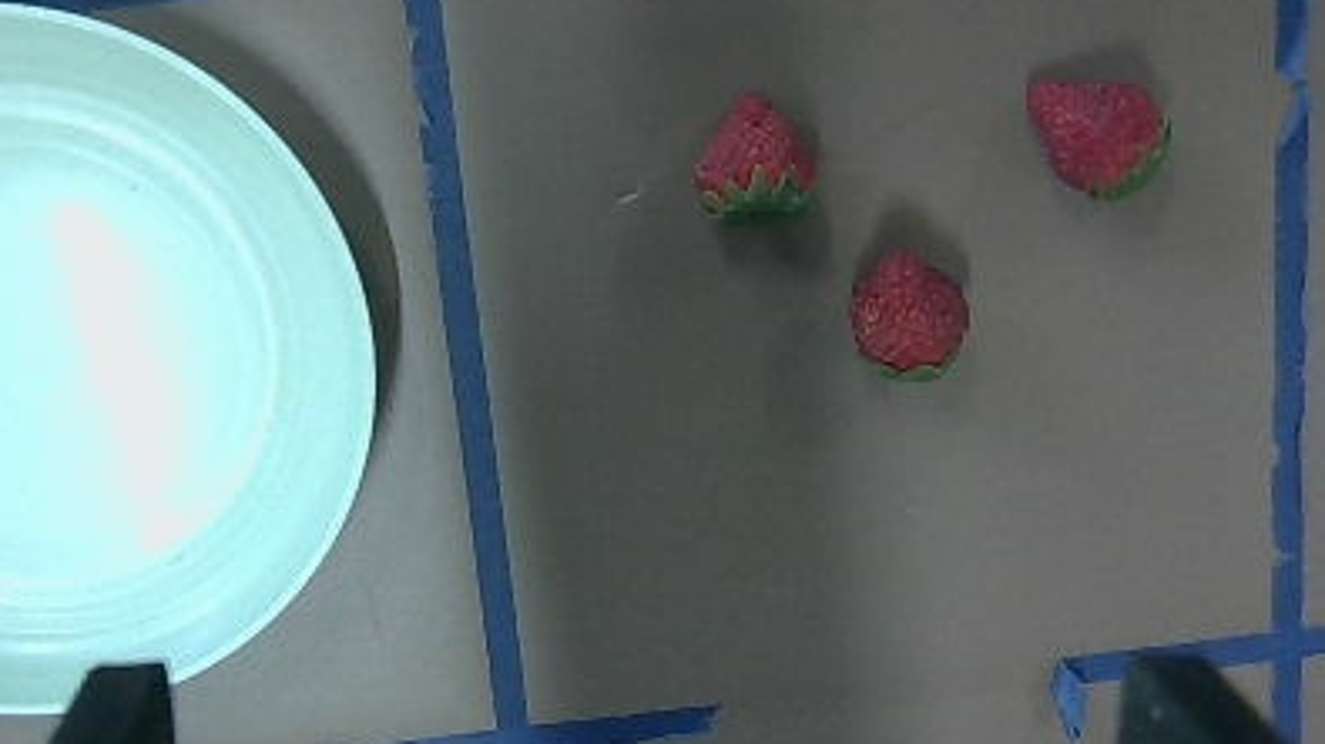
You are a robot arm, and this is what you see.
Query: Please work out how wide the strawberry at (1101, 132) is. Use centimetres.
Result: I'd say 3.2 cm.
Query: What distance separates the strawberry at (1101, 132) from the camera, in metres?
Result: 0.413 m or so.
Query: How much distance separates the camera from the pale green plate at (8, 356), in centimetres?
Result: Its depth is about 43.8 cm.
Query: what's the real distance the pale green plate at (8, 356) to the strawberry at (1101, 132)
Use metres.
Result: approx 0.303 m
